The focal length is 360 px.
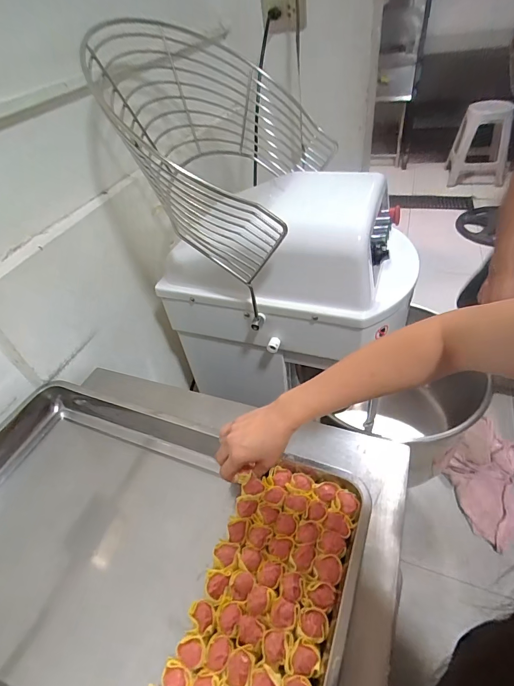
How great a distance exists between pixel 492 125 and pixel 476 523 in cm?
225.0

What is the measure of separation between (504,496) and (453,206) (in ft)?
6.069

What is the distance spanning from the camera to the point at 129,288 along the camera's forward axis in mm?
824

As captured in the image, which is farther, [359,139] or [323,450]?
[359,139]

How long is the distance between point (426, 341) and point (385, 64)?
2623 mm

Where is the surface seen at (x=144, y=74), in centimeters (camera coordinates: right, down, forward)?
(-21.9, -52.4, 71.0)

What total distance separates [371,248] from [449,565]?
102.1cm

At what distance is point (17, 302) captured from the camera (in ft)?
1.929

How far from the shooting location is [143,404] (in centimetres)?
60.9

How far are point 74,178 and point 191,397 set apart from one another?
17.29 inches

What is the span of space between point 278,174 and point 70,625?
0.926m

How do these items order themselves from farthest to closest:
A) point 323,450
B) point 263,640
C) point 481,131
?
point 481,131 > point 323,450 > point 263,640

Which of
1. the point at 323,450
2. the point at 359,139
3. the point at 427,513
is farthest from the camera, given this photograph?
the point at 427,513

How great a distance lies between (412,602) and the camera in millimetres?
1047

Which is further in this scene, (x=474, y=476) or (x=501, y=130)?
(x=501, y=130)

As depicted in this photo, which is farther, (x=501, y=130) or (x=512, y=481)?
(x=501, y=130)

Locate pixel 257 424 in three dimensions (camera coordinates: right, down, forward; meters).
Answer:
(0.000, 0.103, 0.462)

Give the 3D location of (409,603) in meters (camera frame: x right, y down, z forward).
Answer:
(0.439, 0.748, 1.047)

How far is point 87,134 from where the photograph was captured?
0.643 m

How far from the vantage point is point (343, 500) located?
0.465 metres

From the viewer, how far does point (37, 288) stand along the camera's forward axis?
61.7 cm

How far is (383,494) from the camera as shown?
0.501 metres

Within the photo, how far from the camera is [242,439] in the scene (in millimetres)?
461
